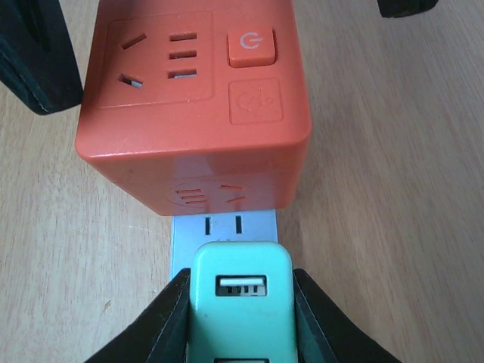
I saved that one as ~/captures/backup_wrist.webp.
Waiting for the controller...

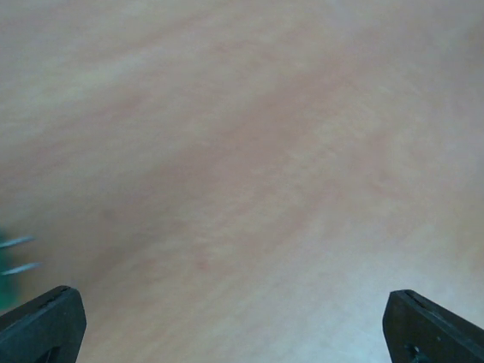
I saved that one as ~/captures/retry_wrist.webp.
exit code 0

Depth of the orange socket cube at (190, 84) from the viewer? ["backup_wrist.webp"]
About 0.074 m from the camera.
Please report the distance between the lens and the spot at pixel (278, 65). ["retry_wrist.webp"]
Close to 0.229 m.
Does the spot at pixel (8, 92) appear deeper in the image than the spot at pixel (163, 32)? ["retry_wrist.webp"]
No
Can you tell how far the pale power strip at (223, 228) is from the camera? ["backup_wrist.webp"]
I'd say 0.119 m.
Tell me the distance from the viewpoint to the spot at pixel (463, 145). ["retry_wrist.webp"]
Roughly 0.254 m.
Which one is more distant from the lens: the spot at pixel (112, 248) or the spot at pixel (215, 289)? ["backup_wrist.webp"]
The spot at pixel (112, 248) is deeper.
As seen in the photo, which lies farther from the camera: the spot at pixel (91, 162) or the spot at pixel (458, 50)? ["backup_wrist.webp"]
My answer is the spot at pixel (458, 50).
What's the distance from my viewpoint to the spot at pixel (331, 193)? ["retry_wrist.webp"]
0.214 m or so.
